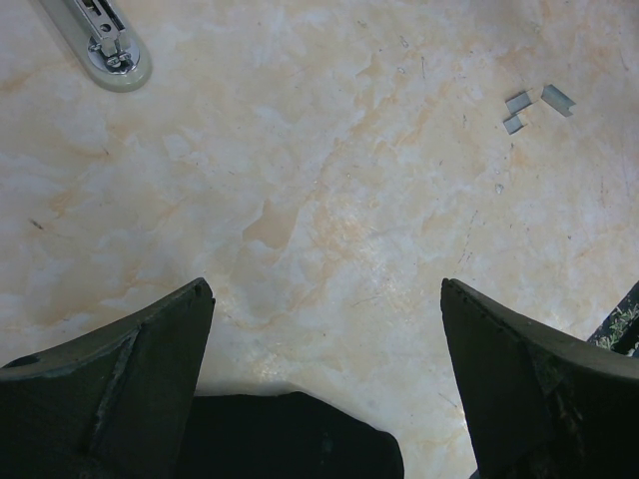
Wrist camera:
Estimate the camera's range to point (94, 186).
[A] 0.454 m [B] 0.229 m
[B]

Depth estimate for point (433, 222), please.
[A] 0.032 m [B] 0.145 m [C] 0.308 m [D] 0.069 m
[C]

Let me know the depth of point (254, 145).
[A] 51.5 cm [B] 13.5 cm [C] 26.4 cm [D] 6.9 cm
[C]

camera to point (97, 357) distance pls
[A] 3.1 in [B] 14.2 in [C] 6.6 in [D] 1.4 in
[A]

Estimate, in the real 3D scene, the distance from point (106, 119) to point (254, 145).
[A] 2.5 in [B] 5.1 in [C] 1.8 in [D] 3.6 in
[D]

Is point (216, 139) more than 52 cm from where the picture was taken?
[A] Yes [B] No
[B]

